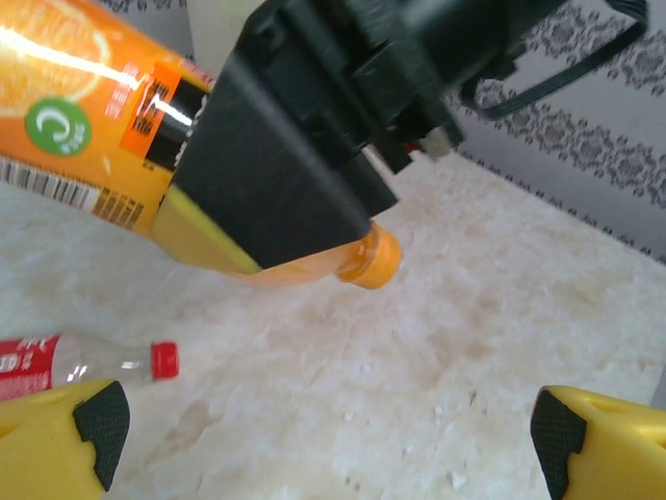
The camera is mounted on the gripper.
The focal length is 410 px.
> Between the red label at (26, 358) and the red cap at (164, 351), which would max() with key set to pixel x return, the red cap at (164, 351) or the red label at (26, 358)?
the red cap
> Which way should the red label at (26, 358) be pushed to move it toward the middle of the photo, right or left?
right
